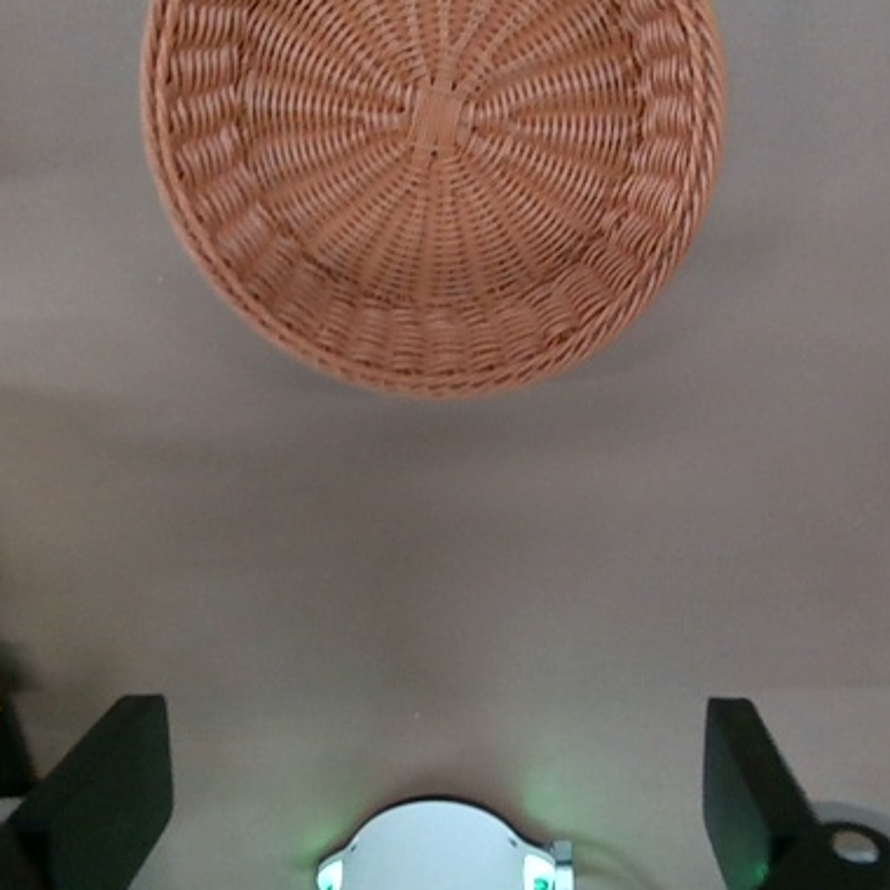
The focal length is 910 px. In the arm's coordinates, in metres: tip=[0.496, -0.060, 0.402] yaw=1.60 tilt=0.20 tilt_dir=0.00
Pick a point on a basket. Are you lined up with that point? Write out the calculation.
Basket: pixel (436, 66)
Where the gripper would land: (490, 269)
Error right in the picture ≈ -0.027 m
Error up in the picture ≈ 0.111 m
Picture right, in the arm's axes = (cos(yaw), sin(yaw)) = (cos(1.60), sin(1.60)) = (-0.029, 1.000)
Picture up, in the arm's axes = (-sin(yaw), cos(yaw)) = (-1.000, -0.029)
Move = error right × picture right + error up × picture up = -0.027 × (-0.029, 1.000) + 0.111 × (-1.000, -0.029) = (-0.110, -0.030) m
New position = tip + move = (0.496, -0.060) + (-0.110, -0.030) = (0.386, -0.090) m
Length of the move = √((-0.110)² + (-0.030)²) = 0.114 m
Lined up (within 0.02 m)? 0.114 ≥ 0.02, so no
